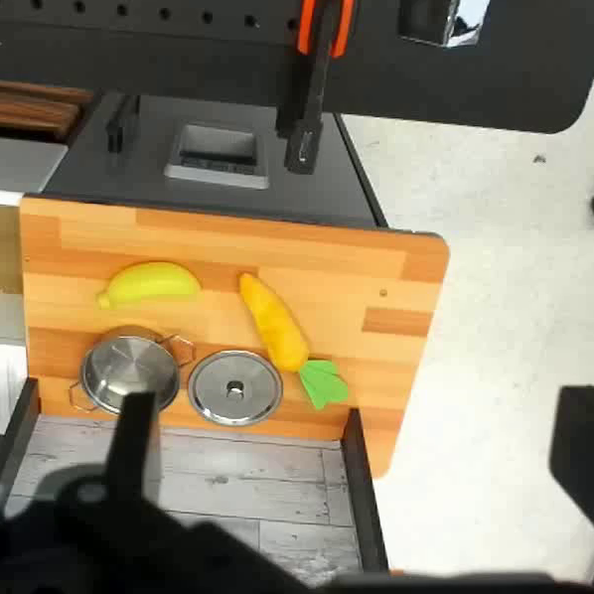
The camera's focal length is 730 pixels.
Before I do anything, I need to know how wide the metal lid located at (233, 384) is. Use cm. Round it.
Around 10 cm, I'd say.
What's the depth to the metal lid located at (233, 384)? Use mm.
About 749 mm from the camera.
